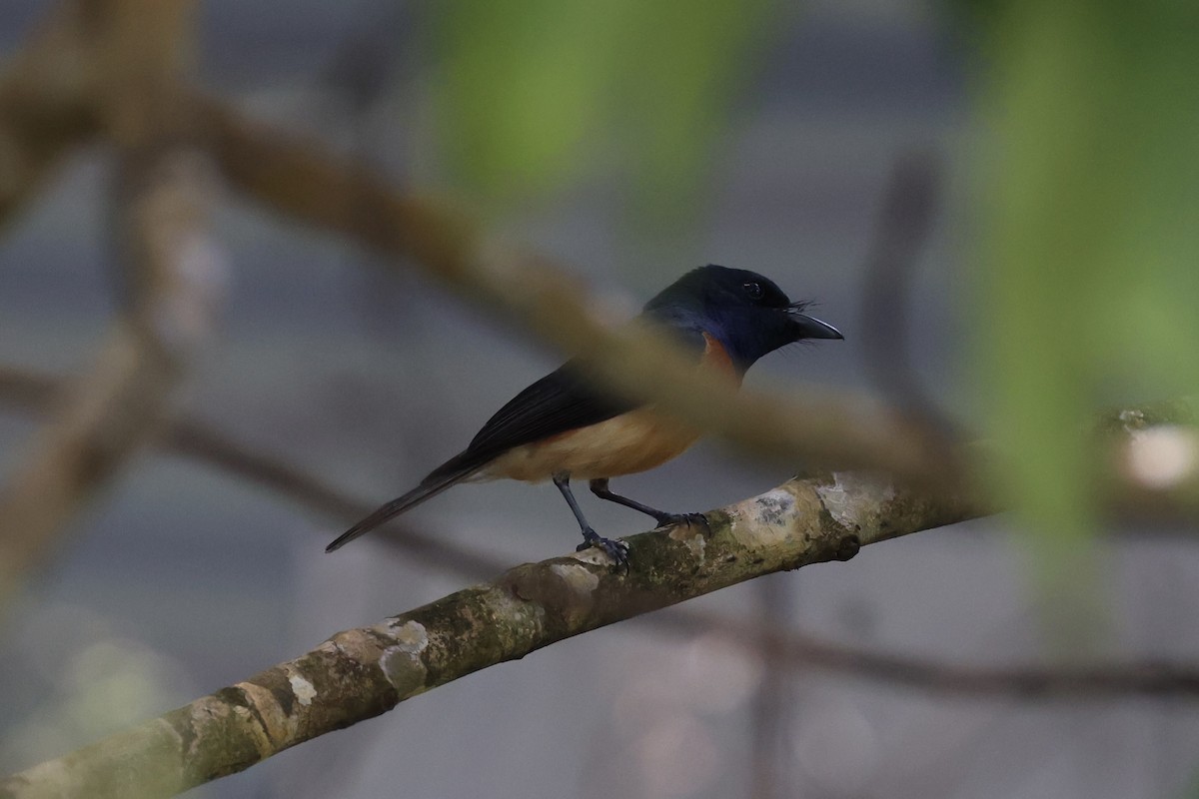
Prompt: is point x=67, y=446 more distant from the lens than the bird @ x=616, y=425
Response: nope

Prompt: Does the camera see point x=1087, y=304 from a shorter distance than point x=172, y=322?
Response: yep

Prompt: Work out how far point x=1004, y=377 is from the bird @ x=616, y=425.
Response: Looks like 10.6 inches.

Prompt: Quick one: depth of point x=1004, y=377?
Response: Roughly 7.8 inches from the viewpoint.

